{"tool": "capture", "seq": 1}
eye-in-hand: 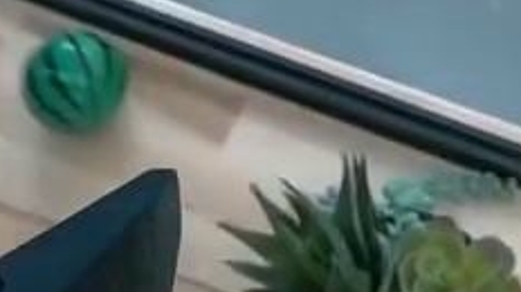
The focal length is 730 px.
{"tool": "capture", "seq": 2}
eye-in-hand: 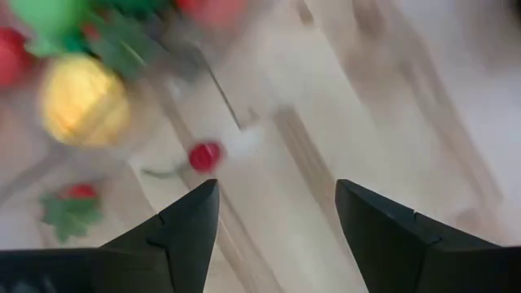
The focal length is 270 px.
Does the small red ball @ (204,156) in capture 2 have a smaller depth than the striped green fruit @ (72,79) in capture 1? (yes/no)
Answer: Yes.
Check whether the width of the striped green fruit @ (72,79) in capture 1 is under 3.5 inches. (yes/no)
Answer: Yes.
